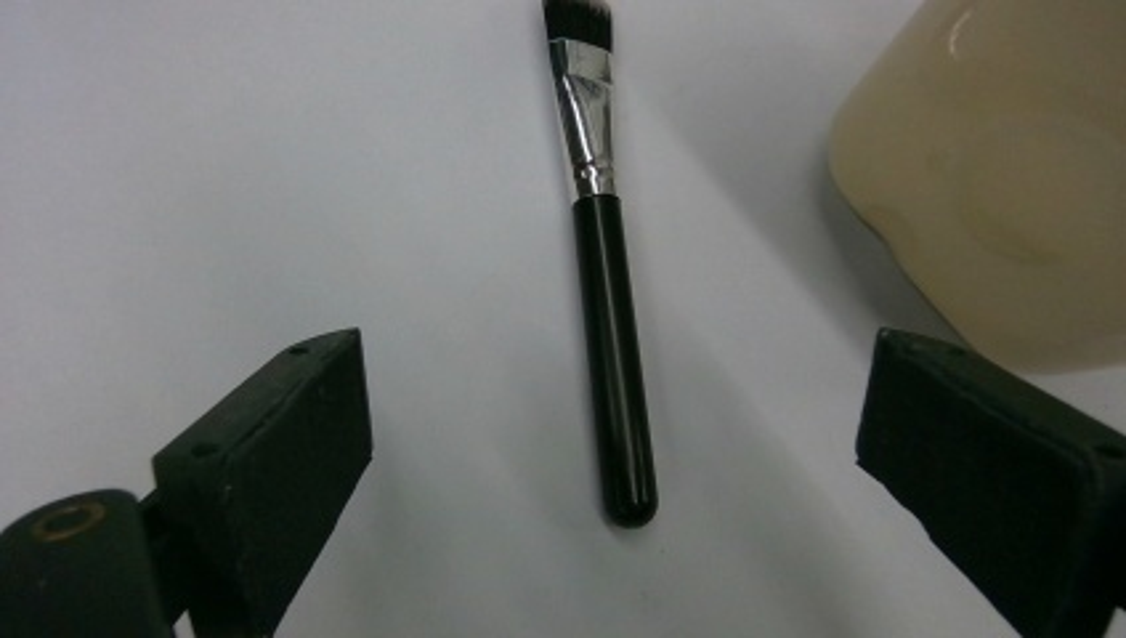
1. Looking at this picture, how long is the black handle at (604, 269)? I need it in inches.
2.9 inches
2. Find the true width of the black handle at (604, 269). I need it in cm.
1.1 centimeters
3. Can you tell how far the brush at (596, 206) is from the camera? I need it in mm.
137 millimeters
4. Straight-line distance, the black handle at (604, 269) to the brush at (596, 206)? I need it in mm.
16 millimeters
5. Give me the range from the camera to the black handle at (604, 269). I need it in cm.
13.3 centimeters
